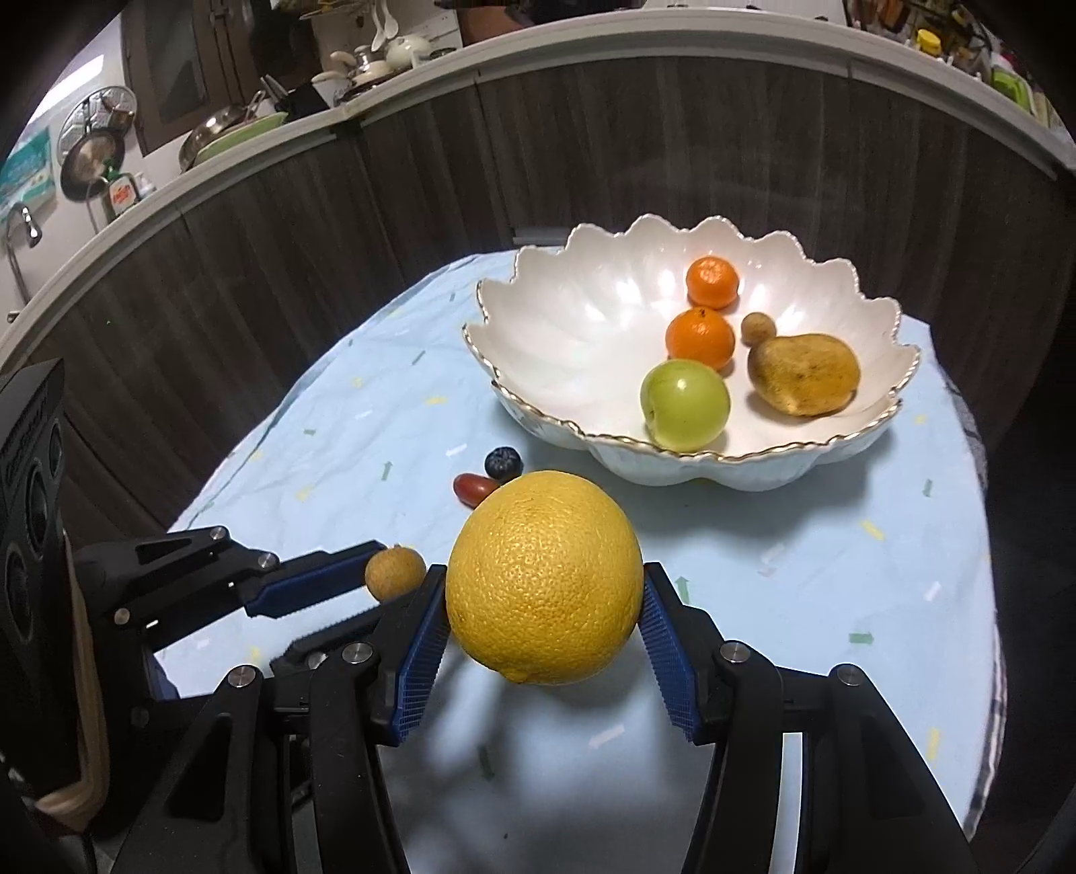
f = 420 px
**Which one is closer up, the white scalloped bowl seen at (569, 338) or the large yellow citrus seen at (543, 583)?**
The large yellow citrus

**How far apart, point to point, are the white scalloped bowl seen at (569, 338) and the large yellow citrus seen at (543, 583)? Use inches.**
~9.7 inches

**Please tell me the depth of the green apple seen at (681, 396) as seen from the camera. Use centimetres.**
~19.0 centimetres

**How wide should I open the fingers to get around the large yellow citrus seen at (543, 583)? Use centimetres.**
~4.9 centimetres

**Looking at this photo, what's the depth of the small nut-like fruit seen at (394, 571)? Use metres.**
~0.132 metres

